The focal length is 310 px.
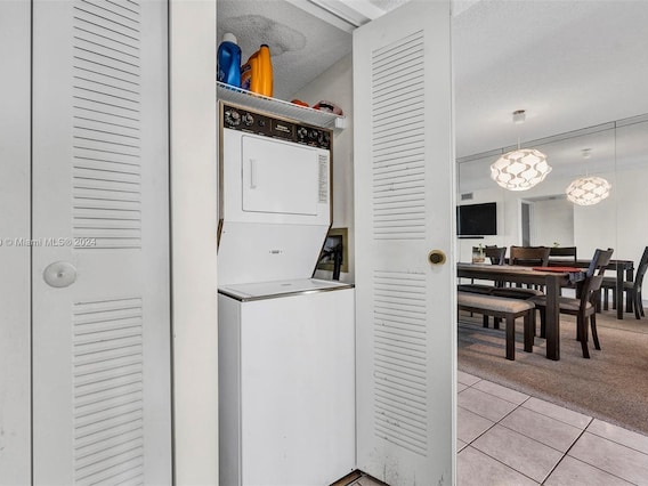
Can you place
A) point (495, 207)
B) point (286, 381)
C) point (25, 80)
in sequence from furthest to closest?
point (495, 207)
point (286, 381)
point (25, 80)

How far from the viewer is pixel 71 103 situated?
925mm

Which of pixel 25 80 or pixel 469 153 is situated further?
pixel 469 153

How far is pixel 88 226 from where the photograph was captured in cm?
95

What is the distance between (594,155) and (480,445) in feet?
13.5

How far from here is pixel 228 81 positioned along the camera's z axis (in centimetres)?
158

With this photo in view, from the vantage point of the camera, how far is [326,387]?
150 centimetres

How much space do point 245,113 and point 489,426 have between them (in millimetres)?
2397

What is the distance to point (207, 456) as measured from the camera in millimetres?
1130

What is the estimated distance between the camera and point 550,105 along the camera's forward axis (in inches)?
135

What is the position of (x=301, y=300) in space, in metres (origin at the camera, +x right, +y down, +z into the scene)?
(-0.10, 0.26, 1.42)

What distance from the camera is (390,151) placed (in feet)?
4.97

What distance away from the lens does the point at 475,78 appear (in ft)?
9.44

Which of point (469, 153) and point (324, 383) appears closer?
point (324, 383)

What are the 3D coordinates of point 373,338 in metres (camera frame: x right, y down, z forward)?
(0.25, 0.48, 1.58)

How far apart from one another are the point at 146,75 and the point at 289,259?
42.4 inches

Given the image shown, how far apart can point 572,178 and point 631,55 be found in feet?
6.62

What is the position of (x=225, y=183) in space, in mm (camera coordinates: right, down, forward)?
(-456, -276, 1418)

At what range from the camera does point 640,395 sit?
7.88 ft

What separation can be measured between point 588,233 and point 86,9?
5.21m

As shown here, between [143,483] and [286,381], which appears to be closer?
[143,483]

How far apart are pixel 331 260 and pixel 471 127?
3.19 m

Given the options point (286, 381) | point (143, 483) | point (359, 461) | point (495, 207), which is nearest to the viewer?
point (143, 483)
